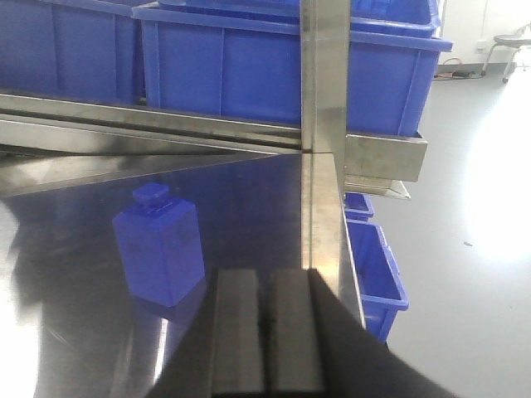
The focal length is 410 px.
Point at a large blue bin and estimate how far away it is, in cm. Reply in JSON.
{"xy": [69, 49], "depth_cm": 68.1}
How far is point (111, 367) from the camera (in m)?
0.26
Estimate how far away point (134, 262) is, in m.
0.31
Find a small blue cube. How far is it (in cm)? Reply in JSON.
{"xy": [158, 230], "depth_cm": 29.2}
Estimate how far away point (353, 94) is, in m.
0.64
